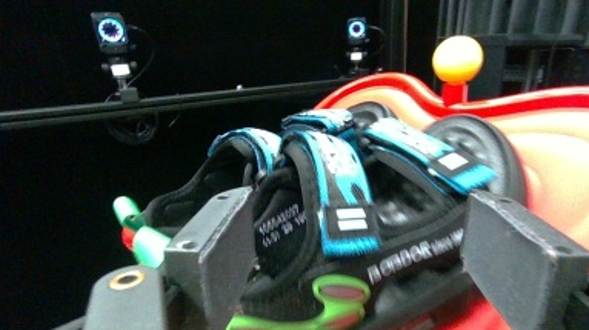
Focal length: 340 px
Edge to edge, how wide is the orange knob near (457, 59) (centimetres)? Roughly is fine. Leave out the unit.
3
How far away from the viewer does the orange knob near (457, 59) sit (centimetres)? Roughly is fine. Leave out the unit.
23
